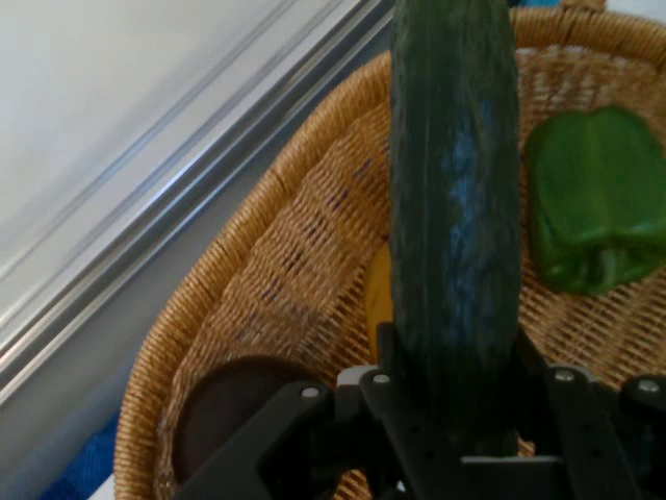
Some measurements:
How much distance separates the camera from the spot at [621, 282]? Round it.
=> about 31 centimetres
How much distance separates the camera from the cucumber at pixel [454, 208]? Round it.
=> about 14 centimetres
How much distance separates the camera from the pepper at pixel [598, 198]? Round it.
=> about 28 centimetres
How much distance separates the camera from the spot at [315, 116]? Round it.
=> about 31 centimetres
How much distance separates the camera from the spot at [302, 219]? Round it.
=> about 32 centimetres
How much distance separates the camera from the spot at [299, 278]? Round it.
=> about 32 centimetres
